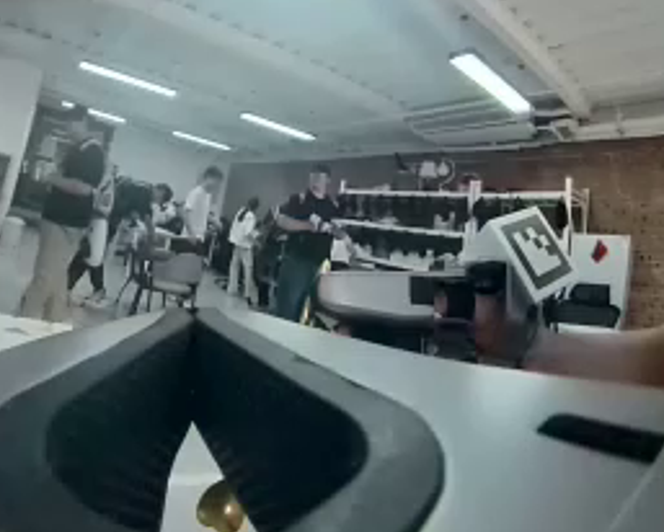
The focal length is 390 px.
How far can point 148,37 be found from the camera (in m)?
3.30

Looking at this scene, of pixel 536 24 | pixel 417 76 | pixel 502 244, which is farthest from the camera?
pixel 417 76

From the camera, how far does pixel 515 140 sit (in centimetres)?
453.3

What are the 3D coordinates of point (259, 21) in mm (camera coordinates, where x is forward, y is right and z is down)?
(2923, -521, -2084)

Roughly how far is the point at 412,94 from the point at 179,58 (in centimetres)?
277.2

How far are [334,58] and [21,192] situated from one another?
4687 millimetres

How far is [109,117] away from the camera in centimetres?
401.2

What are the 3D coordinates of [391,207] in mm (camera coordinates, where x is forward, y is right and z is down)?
(5079, 744, -691)

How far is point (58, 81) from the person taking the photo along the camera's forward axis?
12.403ft

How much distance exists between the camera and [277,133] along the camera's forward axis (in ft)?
16.60

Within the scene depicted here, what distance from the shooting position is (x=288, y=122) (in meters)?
4.88

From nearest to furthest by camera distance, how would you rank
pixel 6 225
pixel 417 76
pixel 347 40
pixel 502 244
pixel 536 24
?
pixel 502 244 → pixel 536 24 → pixel 347 40 → pixel 417 76 → pixel 6 225

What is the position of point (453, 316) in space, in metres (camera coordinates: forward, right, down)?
(0.294, 0.083, 0.036)

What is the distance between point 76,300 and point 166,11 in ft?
9.89

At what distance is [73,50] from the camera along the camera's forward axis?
350.0 cm

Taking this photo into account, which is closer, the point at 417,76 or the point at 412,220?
the point at 417,76

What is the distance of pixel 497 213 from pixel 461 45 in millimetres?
1768

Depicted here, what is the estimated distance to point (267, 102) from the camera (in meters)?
4.76

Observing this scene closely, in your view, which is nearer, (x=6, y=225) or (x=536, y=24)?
(x=536, y=24)

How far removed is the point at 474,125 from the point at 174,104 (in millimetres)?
3644

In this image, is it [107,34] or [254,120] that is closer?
[107,34]

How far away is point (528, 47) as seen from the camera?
9.034 ft

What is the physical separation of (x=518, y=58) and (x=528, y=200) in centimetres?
143.3
